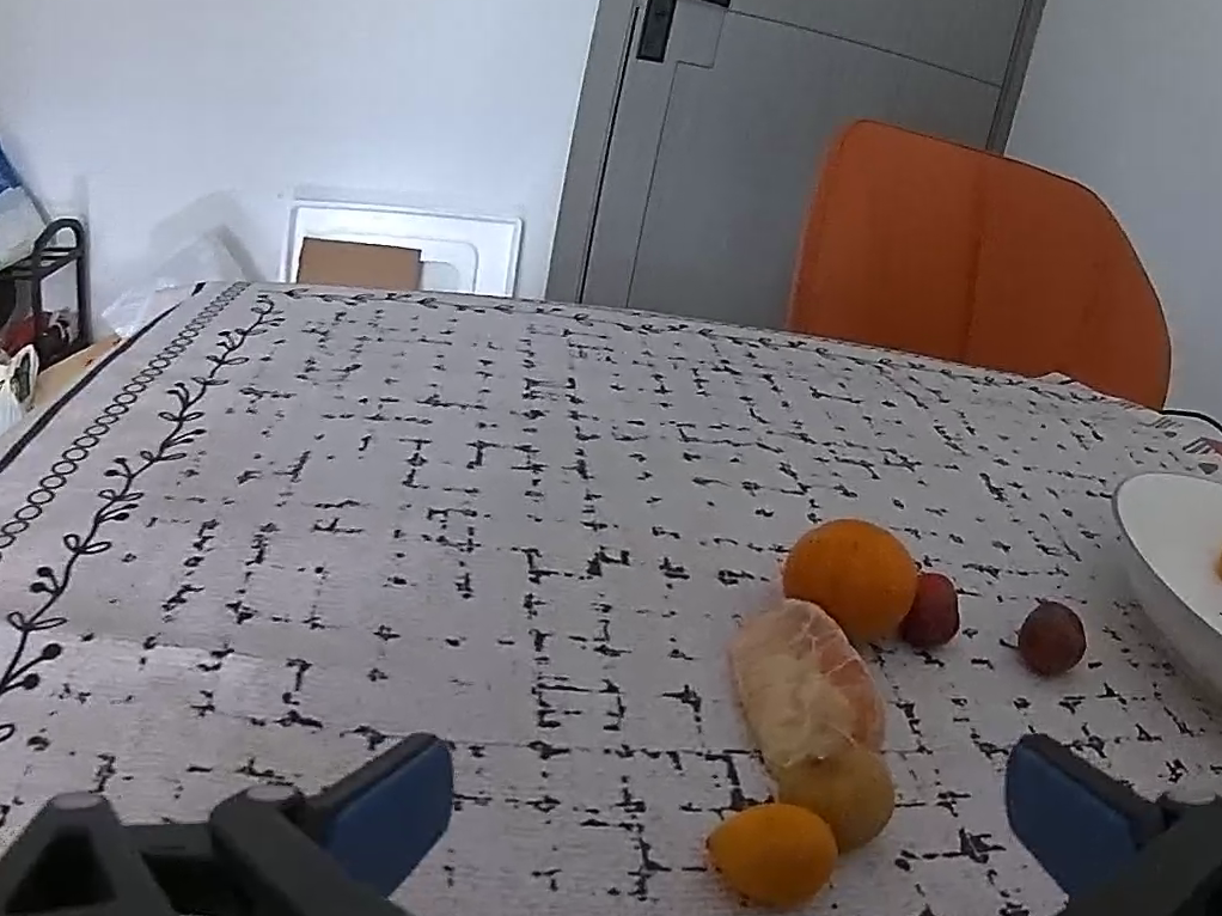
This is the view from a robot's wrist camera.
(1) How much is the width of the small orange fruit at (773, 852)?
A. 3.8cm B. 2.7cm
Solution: B.
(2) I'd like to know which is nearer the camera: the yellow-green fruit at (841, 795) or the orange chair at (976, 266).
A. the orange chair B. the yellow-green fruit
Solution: B.
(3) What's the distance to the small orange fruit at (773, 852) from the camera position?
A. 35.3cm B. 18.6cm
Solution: B.
